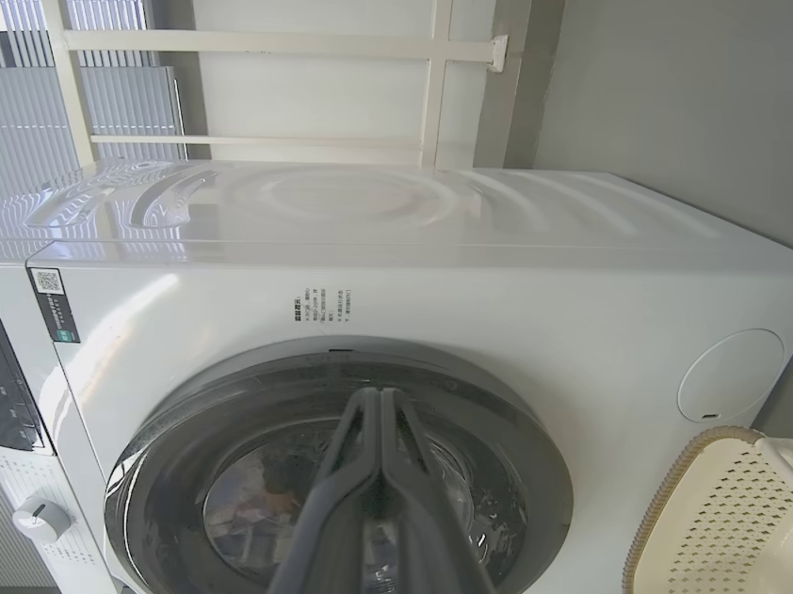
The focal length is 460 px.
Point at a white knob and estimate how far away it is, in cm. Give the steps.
Position in the image: (41, 520)
Edges: (24, 502), (61, 536)
Apparent size = √((61 − 24)² + (536 − 502)²) = 50 px
Physical size ≈ 5.2 cm
Depth = focal length × physical size ÷ apparent size = 460 × 5.2 ÷ 50 = 47.8 cm
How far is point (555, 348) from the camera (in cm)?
39.1
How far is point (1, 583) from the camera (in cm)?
169.4
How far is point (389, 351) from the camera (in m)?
0.37
